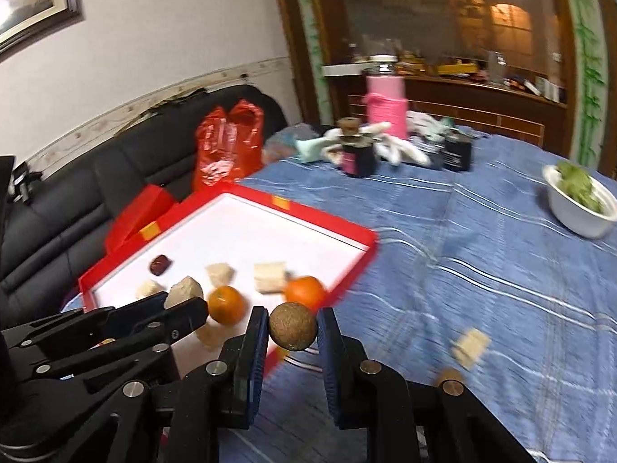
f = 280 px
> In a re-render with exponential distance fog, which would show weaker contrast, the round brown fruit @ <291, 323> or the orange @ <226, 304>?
The orange
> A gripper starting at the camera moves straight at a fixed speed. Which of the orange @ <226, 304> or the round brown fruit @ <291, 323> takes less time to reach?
The round brown fruit
